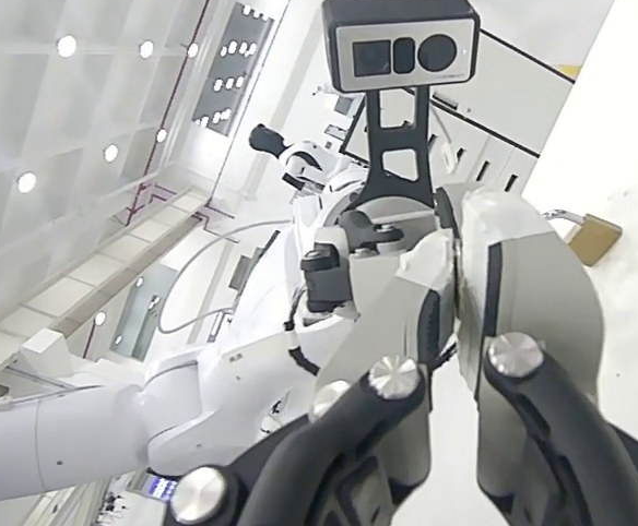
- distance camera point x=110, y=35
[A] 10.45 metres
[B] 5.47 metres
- B
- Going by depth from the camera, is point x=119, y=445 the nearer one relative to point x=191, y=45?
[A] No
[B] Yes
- B
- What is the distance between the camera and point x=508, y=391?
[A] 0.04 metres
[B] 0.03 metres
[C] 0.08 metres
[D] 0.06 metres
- C
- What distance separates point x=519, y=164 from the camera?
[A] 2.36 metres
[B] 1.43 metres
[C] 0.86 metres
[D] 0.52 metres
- A
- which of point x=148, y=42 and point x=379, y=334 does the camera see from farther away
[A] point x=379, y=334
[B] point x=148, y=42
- B
